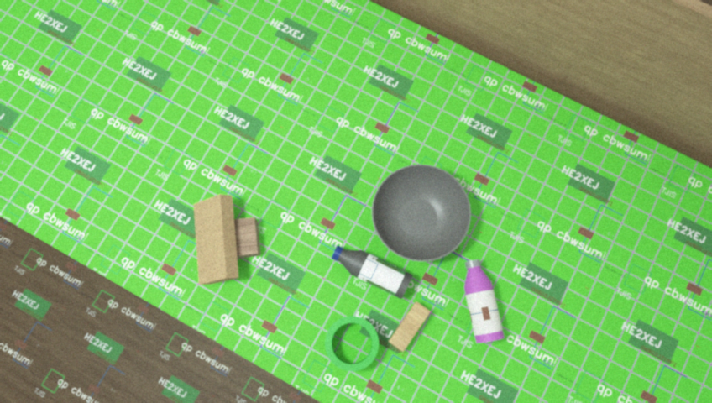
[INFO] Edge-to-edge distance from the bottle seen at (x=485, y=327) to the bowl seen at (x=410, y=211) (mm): 41
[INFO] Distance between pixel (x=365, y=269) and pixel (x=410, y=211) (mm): 161
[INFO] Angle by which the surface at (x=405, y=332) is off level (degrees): 0
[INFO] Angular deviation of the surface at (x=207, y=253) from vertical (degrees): 51
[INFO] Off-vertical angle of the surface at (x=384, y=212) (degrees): 43
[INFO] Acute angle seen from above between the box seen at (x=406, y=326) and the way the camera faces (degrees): 37
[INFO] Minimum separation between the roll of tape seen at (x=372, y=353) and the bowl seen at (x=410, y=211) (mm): 136
